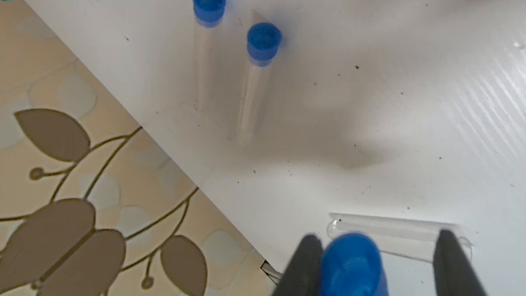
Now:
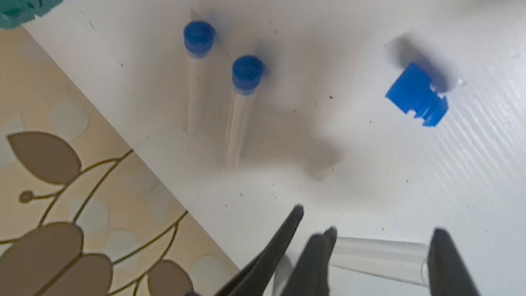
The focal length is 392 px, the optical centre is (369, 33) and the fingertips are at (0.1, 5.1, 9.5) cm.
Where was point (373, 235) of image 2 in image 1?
[398, 214]
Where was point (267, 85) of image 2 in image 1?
[285, 55]
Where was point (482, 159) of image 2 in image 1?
out of view
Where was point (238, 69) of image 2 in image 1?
[253, 37]
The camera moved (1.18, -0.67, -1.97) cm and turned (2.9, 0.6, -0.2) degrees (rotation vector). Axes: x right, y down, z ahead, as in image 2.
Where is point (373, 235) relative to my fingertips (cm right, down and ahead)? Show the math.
Same point in image 1: (398, 214)
Lens distortion: small
Without the rotation = (398, 214) rotated by (-2.9, -0.6, 0.2) degrees = (394, 239)
Parallax in x = 394 - 373 = 21 px
Pixels from centre = 394 - 369 = 25 px
Depth = (focal length * move right - pixels from centre * move ahead) / parallax = (392 * 1.18 - 25 * (-1.97)) / 21 = (462.56 - (-49.25)) / 21 = 511.81 / 21 = 24.4 cm
Right of the camera ≈ 0.3 cm
Down from the camera ≈ 11.7 cm
Offset = (right, down, depth) - fingertips = (0.3, 11.7, 24.4) - (0.1, 5.1, 9.5) = (0.2, 6.6, 14.9) cm
Between the fingers? no
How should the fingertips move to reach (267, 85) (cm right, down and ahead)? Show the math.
Same point in image 1: (285, 55)
Lens distortion: small
Without the rotation = (285, 55) rotated by (-2.9, -0.6, 0.2) degrees = (280, 75)
Parallax in x = 280 - 267 = 13 px
Pixels from centre = 280 - 369 = -89 px
Depth = (focal length * move right - pixels from centre * move ahead) / parallax = (392 * 1.18 - (-89) * (-1.97)) / 13 = (462.56 - 175.33) / 13 = 287.23 / 13 = 22.1 cm
Right of the camera = (x - centre x) * depth / focal length = (267 - 369) * 22.1 / 392 = -5.8 cm
Down from the camera = (y - centre y) * depth / focal length = (85 - 33) * 22.1 / 392 = 2.9 cm
Offset = (right, down, depth) - fingertips = (-5.8, 2.9, 22.1) - (0.1, 5.1, 9.5) = (-5.9, -2.2, 12.6) cm
Between the fingers? no
